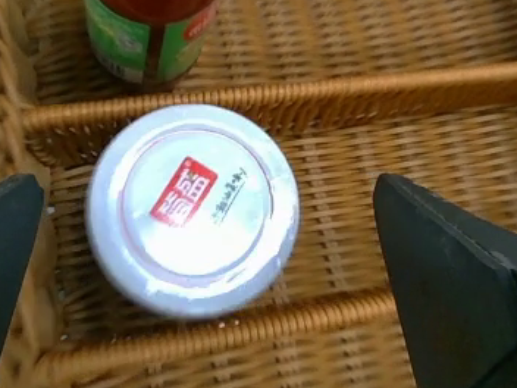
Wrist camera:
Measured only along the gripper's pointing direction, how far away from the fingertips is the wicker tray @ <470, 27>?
The wicker tray @ <470, 27>: 15.3 centimeters.
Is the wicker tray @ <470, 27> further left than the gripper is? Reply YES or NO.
NO
